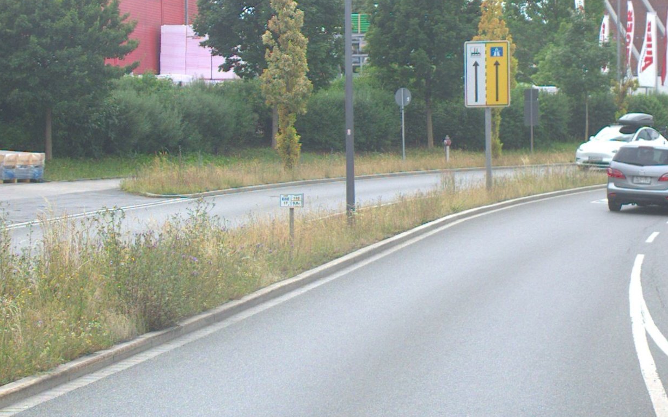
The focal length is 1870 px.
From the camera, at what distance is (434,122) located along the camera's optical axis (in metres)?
80.0

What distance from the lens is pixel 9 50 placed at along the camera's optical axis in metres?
53.4

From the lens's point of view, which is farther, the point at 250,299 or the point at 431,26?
the point at 431,26

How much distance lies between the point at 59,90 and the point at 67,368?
137ft

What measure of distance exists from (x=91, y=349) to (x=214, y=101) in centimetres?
5027

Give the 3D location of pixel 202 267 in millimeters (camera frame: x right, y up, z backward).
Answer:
(-1271, -573, -18058)

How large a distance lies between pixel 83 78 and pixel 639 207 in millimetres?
20030

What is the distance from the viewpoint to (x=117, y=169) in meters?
56.2

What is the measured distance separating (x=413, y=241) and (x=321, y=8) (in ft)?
125

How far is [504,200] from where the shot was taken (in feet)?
138

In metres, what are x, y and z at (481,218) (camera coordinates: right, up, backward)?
(2.91, -0.20, -36.94)

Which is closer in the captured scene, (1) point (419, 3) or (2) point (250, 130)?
(2) point (250, 130)

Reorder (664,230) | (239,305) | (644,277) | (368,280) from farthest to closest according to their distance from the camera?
1. (664,230)
2. (644,277)
3. (368,280)
4. (239,305)

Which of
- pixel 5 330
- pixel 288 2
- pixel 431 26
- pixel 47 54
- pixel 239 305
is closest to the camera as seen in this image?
pixel 5 330

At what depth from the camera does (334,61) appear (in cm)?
6705

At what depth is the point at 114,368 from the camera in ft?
45.2

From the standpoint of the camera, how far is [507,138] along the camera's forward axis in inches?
2673

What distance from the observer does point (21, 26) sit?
2117 inches

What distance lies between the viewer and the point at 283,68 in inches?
2649

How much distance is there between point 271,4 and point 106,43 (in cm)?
1379

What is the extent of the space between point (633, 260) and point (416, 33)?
47.8 m

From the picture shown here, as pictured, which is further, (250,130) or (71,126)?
(250,130)

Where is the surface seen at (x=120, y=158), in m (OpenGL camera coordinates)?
(-6.78, 1.57, -58.98)
